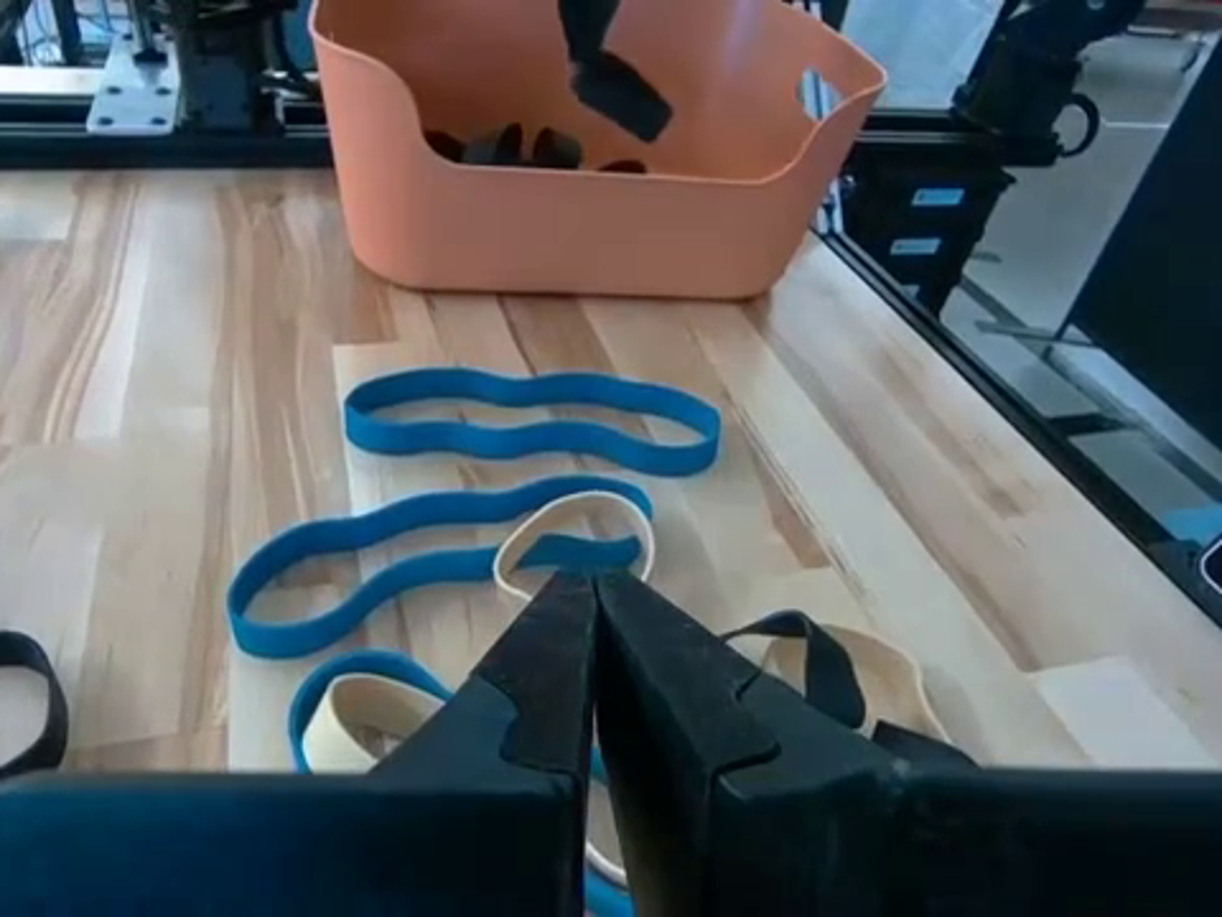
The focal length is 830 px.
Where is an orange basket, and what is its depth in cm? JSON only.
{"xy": [446, 64], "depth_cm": 50.0}
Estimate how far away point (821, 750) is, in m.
0.061
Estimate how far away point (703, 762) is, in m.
0.061
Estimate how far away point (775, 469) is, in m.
0.353
